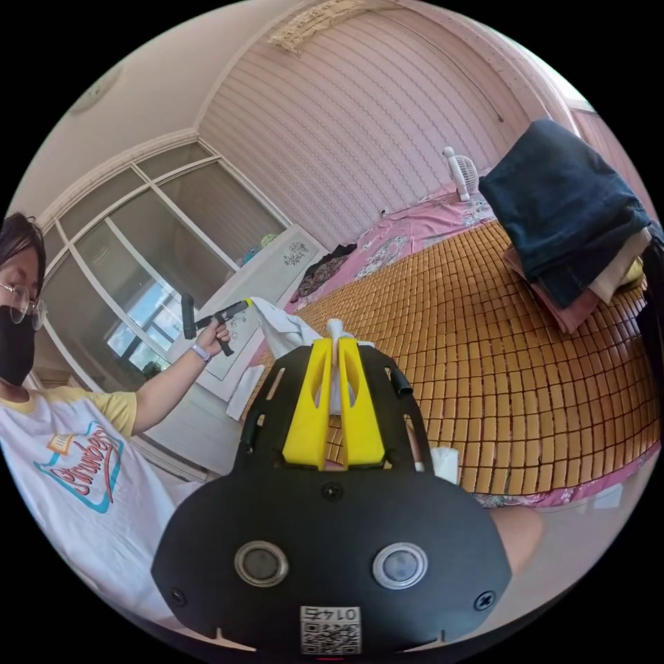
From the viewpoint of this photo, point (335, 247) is 222 cm away.
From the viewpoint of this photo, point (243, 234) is 186 cm away.
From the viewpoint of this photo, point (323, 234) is 215 cm away.
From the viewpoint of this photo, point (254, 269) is 165 cm away.
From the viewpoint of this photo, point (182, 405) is 109 cm away.
